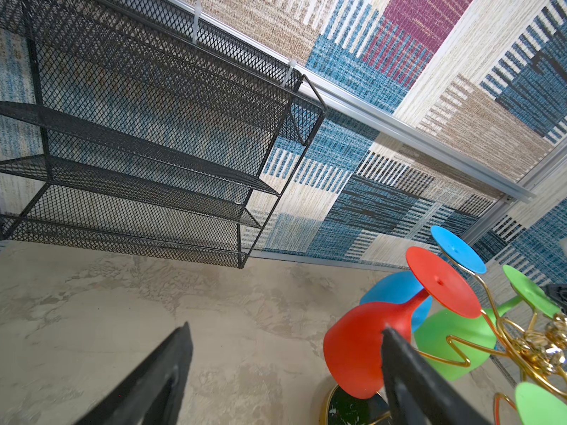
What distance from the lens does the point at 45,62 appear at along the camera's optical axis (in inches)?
12.16

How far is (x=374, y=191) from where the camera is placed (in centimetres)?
61.3

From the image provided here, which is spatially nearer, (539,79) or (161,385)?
(161,385)

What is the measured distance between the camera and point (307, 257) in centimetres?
67.6

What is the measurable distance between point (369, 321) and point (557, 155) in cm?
80.9

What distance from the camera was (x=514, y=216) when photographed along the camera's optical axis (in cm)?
73.4

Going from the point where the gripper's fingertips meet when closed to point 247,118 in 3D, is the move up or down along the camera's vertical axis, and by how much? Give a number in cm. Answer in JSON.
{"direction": "up", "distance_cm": 19.2}

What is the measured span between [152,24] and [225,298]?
0.42 meters

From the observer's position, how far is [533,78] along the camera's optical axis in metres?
0.49

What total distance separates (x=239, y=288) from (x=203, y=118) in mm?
317

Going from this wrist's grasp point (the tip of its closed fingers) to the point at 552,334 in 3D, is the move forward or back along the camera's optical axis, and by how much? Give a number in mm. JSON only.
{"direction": "forward", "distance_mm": 123}

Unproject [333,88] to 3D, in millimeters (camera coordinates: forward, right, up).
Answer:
(369, 78, 184)

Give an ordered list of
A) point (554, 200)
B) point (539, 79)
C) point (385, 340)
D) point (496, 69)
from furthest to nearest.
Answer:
point (554, 200)
point (539, 79)
point (496, 69)
point (385, 340)

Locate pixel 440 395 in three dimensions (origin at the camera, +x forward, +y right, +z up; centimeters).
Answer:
(6.7, 4.4, -4.7)

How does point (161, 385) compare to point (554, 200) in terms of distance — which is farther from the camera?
point (554, 200)

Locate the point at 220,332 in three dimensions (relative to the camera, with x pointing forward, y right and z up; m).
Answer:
(0.422, -0.110, -0.194)

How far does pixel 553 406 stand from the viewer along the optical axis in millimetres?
166

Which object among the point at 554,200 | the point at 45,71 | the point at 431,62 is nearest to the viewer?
the point at 45,71

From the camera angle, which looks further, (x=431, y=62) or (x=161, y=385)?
(x=431, y=62)

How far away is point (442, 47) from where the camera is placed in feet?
1.35

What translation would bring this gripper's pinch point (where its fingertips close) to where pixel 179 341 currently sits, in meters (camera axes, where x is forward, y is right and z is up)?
(-0.011, -0.036, 0.006)

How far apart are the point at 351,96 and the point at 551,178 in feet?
2.37

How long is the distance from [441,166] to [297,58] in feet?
1.54

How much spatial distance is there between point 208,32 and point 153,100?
0.14m

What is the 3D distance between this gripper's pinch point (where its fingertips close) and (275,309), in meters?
0.43

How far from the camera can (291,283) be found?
0.57m

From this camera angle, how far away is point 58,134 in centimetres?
36.1
